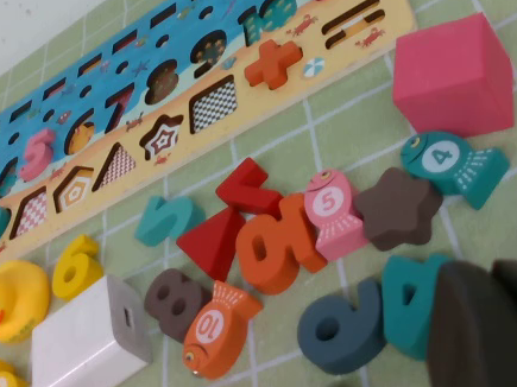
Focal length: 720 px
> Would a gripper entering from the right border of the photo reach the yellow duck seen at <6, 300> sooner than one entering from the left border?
no
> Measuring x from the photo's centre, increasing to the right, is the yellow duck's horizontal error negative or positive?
negative
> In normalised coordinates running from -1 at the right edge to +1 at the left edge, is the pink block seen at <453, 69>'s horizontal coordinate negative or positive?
negative
